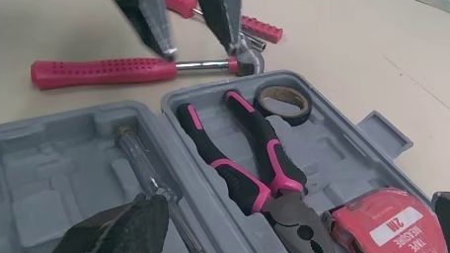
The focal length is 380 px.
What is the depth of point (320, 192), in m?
0.244
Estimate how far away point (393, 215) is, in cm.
22.4
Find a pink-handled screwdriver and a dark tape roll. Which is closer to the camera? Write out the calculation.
Pink-handled screwdriver: at (181, 3), depth ≈ 39.1 cm
Dark tape roll: at (268, 97), depth ≈ 30.7 cm
Depths: 30.7 < 39.1
Closer to the camera: dark tape roll
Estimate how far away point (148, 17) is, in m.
0.132
